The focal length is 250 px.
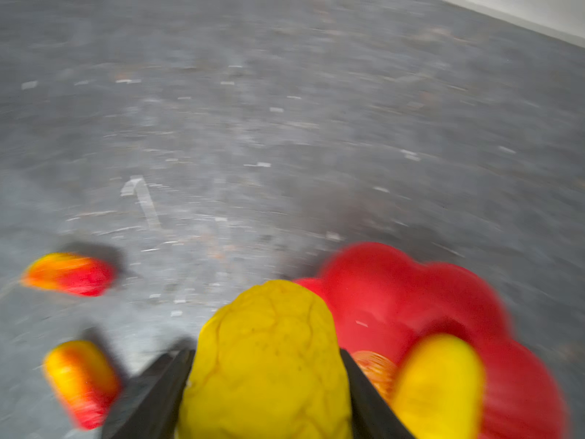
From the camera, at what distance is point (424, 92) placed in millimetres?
323

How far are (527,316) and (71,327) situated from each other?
0.480 meters

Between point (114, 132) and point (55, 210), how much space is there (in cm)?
11.1

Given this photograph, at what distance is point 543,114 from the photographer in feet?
1.071

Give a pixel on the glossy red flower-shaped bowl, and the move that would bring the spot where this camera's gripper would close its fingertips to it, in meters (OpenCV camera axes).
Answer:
(402, 281), offset (0.109, 0.002, 0.139)

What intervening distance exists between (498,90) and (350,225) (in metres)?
0.247

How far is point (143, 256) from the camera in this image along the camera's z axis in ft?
0.852

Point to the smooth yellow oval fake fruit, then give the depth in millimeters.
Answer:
(440,384), 214 millimeters

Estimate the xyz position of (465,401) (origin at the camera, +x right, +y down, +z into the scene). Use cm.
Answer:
(13.4, 13.4, 20.9)

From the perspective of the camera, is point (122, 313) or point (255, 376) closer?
point (255, 376)

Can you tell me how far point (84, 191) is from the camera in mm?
268

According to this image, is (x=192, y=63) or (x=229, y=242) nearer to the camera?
(x=229, y=242)

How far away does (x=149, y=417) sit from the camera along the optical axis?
64 mm

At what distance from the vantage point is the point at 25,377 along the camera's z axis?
0.231 meters

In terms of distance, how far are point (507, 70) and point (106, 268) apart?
20.48 inches

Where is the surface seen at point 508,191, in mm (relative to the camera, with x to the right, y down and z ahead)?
(242, -30, 305)

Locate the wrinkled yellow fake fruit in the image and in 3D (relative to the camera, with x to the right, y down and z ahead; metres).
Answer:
[265,384], at (-0.008, 0.042, 0.066)

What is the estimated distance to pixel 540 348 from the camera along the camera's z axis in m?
0.276

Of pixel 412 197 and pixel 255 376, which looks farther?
pixel 412 197

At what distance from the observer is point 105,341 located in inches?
9.53
